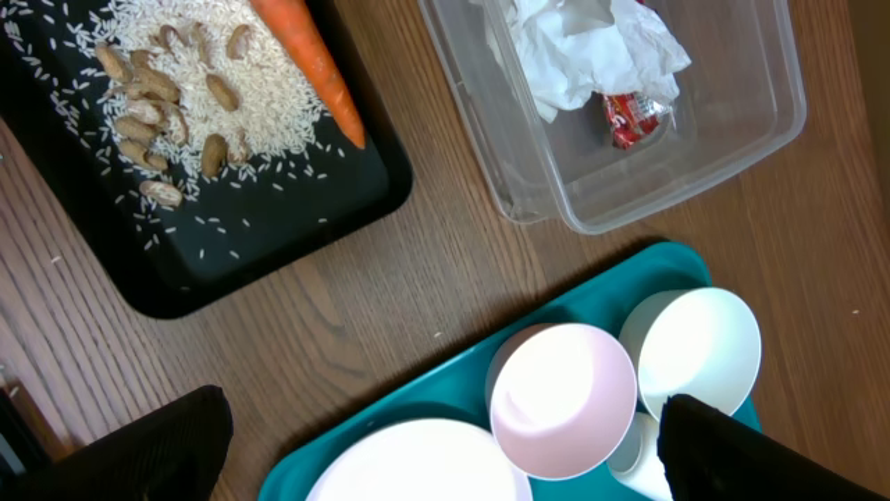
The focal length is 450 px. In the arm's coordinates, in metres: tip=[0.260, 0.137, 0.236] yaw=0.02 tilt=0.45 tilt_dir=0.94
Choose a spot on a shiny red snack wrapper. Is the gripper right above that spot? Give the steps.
Shiny red snack wrapper: at (634, 113)
Where the gripper would land: (351, 263)
Gap right in the picture ≈ 0.206 m
Gap up in the picture ≈ 0.112 m
Picture right, in the arm's axes = (cos(yaw), sin(yaw)) = (cos(0.02), sin(0.02)) = (1.000, 0.020)
Picture up, in the arm's axes = (-sin(yaw), cos(yaw)) = (-0.020, 1.000)
Move = gap right × picture right + gap up × picture up = 0.206 × (1.000, 0.020) + 0.112 × (-0.020, 1.000) = (0.204, 0.116) m
Goal = tip + move = (0.260, 0.137) + (0.204, 0.116) = (0.464, 0.253) m
Length of the move = √(0.204² + 0.116²) = 0.235 m
Lined up (within 0.02 m)? 0.235 ≥ 0.02, so no
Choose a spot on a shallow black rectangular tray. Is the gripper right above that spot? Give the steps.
Shallow black rectangular tray: at (171, 280)
Where the gripper would land: (351, 263)
Gap right in the picture ≈ -0.117 m
Gap up in the picture ≈ -0.009 m
Picture right, in the arm's axes = (cos(yaw), sin(yaw)) = (cos(0.02), sin(0.02)) = (1.000, 0.020)
Picture up, in the arm's axes = (-sin(yaw), cos(yaw)) = (-0.020, 1.000)
Move = gap right × picture right + gap up × picture up = -0.117 × (1.000, 0.020) + (-0.009) × (-0.020, 1.000) = (-0.117, -0.011) m
Goal = tip + move = (0.260, 0.137) + (-0.117, -0.011) = (0.143, 0.126) m
Length of the move = √((-0.117)² + (-0.011)²) = 0.118 m
Lined up (within 0.02 m)? 0.118 ≥ 0.02, so no
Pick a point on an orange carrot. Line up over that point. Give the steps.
Orange carrot: at (323, 75)
Where the gripper would land: (351, 263)
Gap right in the picture ≈ -0.019 m
Gap up in the picture ≈ 0.124 m
Picture right, in the arm's axes = (cos(yaw), sin(yaw)) = (cos(0.02), sin(0.02)) = (1.000, 0.020)
Picture up, in the arm's axes = (-sin(yaw), cos(yaw)) = (-0.020, 1.000)
Move = gap right × picture right + gap up × picture up = -0.019 × (1.000, 0.020) + 0.124 × (-0.020, 1.000) = (-0.021, 0.124) m
Goal = tip + move = (0.260, 0.137) + (-0.021, 0.124) = (0.239, 0.261) m
Length of the move = √((-0.021)² + 0.124²) = 0.126 m
Already lined up (within 0.02 m)? 0.126 ≥ 0.02, so no
